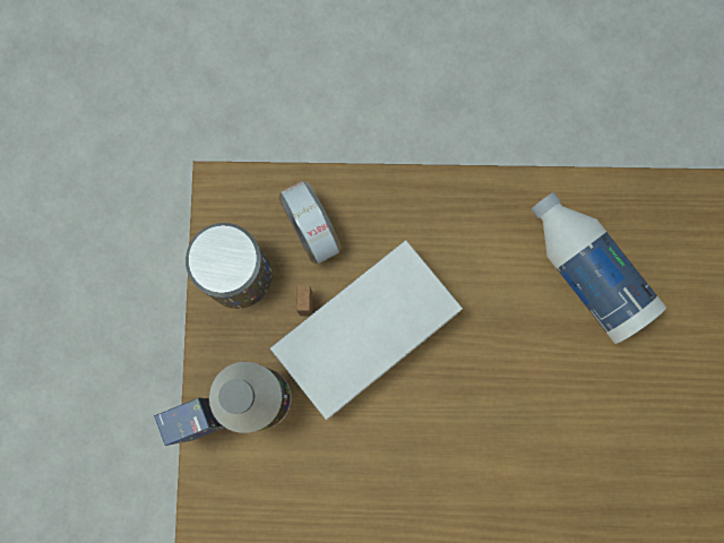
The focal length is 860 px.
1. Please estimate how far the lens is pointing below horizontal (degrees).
81
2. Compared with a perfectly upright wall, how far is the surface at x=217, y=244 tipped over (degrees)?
90
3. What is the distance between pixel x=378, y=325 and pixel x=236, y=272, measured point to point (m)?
0.15
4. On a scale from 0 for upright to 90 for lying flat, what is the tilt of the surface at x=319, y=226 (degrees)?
67
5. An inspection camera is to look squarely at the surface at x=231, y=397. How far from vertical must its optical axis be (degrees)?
0
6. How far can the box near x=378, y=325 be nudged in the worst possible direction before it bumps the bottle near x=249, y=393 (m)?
0.01
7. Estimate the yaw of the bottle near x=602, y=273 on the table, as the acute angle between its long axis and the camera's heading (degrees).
35
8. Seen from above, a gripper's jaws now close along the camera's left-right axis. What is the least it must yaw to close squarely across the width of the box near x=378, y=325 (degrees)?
52
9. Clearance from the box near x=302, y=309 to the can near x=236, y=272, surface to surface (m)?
0.03
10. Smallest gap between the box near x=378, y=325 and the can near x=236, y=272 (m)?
0.06
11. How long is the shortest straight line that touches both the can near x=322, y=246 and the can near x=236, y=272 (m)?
0.04
